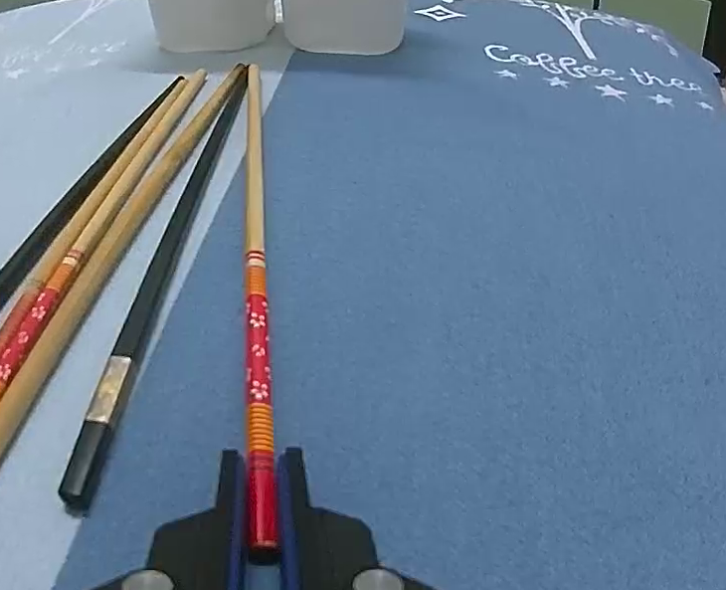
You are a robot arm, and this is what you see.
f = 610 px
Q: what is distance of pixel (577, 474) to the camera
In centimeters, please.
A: roughly 13.0 cm
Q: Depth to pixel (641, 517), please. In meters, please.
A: roughly 0.121 m
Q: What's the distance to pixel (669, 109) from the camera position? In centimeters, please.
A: roughly 27.9 cm
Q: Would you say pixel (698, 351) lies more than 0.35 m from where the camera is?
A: no
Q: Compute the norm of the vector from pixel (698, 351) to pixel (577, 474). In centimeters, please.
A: roughly 6.2 cm
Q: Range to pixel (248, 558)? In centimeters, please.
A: roughly 11.0 cm
